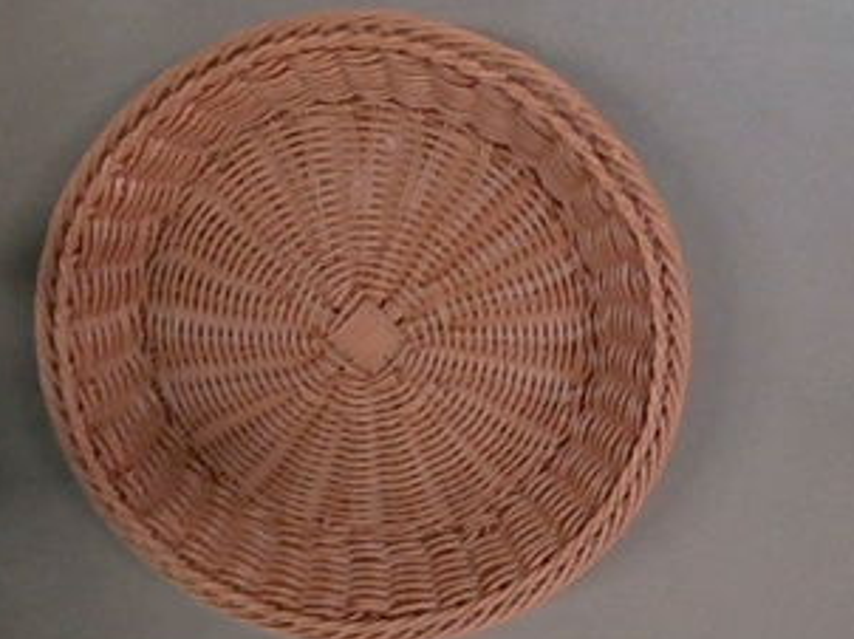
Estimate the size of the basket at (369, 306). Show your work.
Actual size ≈ 28.9 cm
Edges: (135, 99), (594, 559)
Size in pixels = sqrt((594 - 135)^2 + (559 - 99)^2) = 650 px
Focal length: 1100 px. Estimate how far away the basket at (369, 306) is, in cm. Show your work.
Depth = focal length * actual size / size in pixels = 1100 * 28.9 / 650 = 48.9 cm
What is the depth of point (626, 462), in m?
0.50
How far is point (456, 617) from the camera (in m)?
0.53
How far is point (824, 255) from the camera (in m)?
0.52
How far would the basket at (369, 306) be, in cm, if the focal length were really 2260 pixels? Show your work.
Depth = focal length * actual size / size in pixels = 2260 * 28.9 / 650 = 100.5 cm
